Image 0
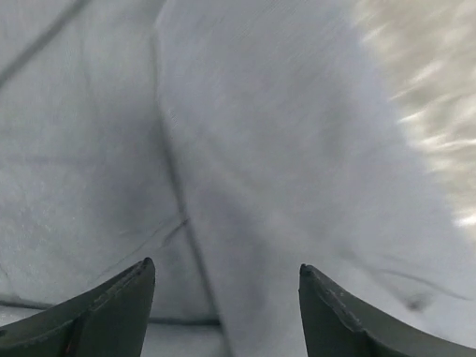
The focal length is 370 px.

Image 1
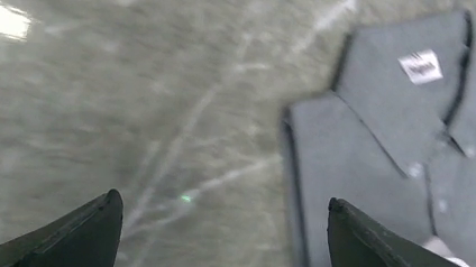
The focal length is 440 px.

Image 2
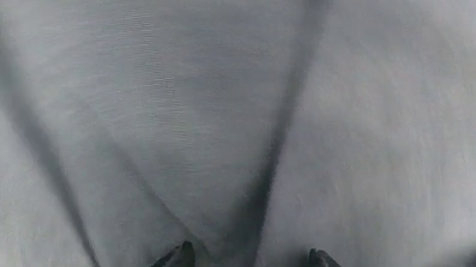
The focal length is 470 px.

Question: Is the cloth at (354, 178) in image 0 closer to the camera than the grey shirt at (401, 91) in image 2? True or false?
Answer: False.

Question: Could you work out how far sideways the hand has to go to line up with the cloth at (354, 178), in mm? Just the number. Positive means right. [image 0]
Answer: 71

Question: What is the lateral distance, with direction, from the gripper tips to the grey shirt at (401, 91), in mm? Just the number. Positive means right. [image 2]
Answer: 48

